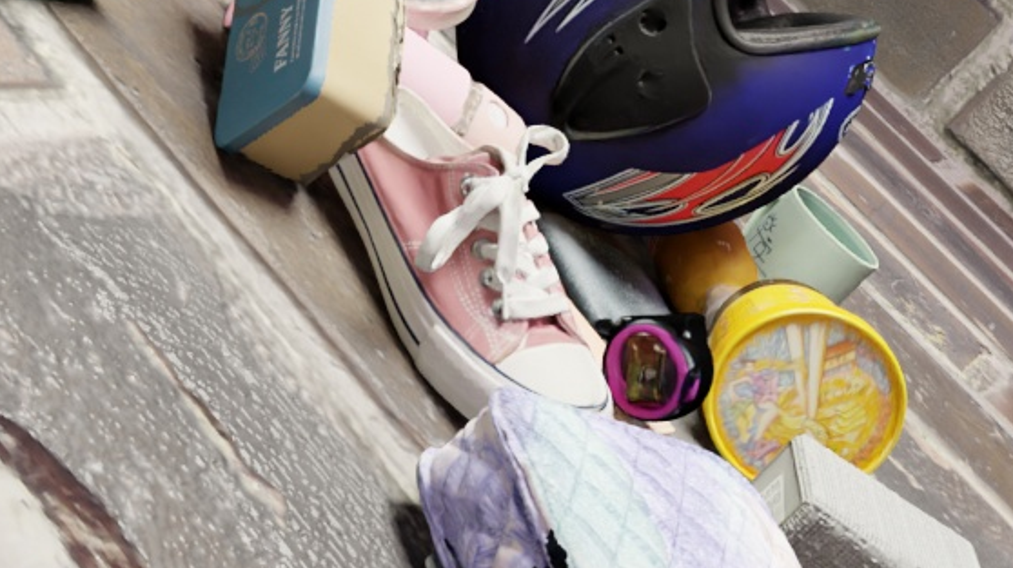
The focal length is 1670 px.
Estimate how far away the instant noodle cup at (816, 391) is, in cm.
104.5
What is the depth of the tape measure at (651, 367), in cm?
88.0
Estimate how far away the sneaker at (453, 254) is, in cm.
85.4
